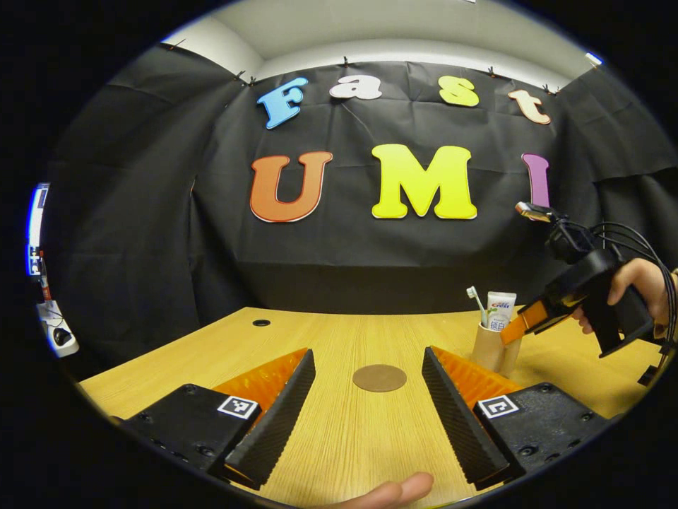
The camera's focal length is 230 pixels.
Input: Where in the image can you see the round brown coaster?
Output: [379, 377]
